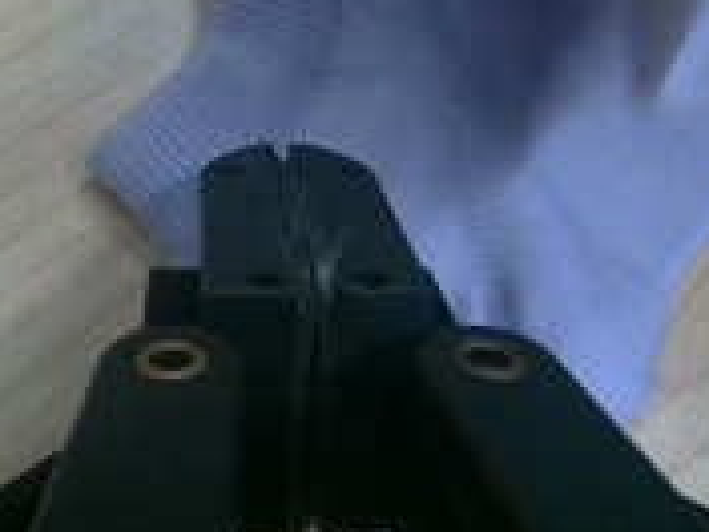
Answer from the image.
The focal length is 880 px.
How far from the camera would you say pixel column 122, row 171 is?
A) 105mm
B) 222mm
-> A
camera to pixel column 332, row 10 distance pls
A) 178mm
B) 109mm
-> B
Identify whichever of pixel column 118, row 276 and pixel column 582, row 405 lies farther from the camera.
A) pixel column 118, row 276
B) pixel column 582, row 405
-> A
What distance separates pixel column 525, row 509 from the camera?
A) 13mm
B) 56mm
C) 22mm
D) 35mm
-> B
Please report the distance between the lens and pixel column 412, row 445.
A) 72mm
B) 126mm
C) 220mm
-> A
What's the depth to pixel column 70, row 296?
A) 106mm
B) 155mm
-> A
